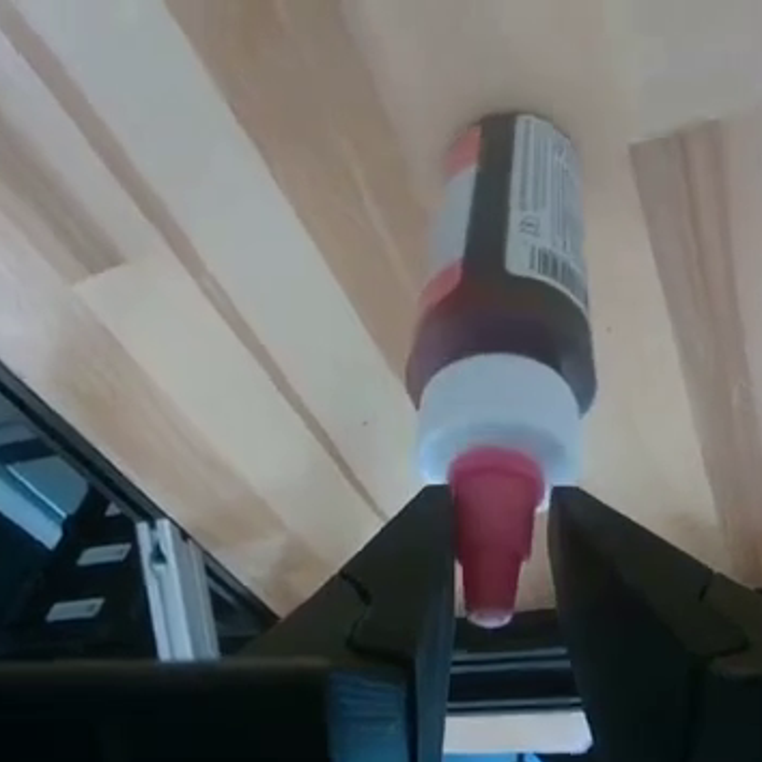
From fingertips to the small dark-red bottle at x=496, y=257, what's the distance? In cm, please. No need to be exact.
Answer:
5 cm
